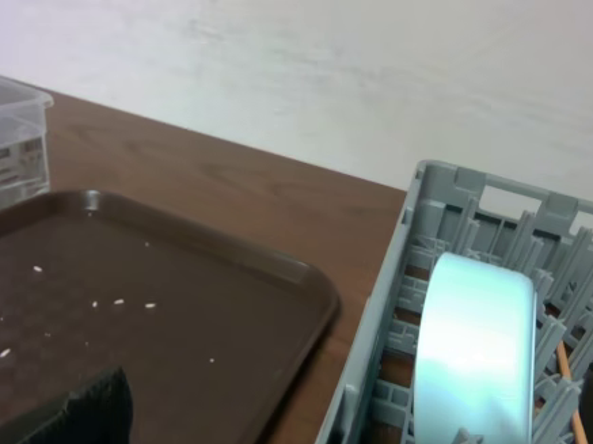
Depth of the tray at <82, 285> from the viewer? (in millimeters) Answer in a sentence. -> The tray at <82, 285> sits about 338 millimetres away.
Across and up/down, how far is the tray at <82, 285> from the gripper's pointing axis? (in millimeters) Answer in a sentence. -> Move 214 millimetres left and 100 millimetres down.
